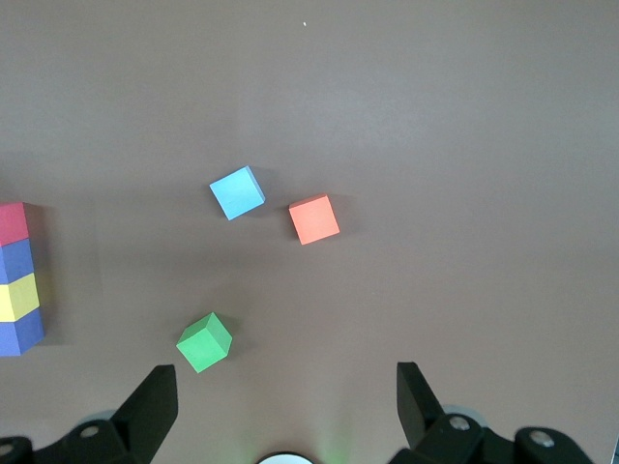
<question>Scanning sideways across the image, starting from which edge, left or right, would the green cube seen at (x=205, y=340) turn up later?</question>
<answer>right</answer>
<question>Reading the picture like a line of English text, which of the green cube seen at (x=205, y=340) or the orange cube seen at (x=312, y=215) would you reach last?</question>
<answer>the orange cube</answer>
<question>With image rows numbered from the top starting at zero, is the row number of the blue block seen at (x=237, y=192) larger than that of the green cube seen at (x=205, y=340)?</question>
<answer>no</answer>
<question>For a vector drawn from the orange cube seen at (x=312, y=215) to the red block seen at (x=14, y=231) in image coordinates, does its horizontal component point left or right?</question>
<answer>left</answer>
<question>In a coordinate system for this image where y increases upward, would the red block seen at (x=14, y=231) get a higher y value than the green cube seen at (x=205, y=340)?</question>
<answer>yes</answer>
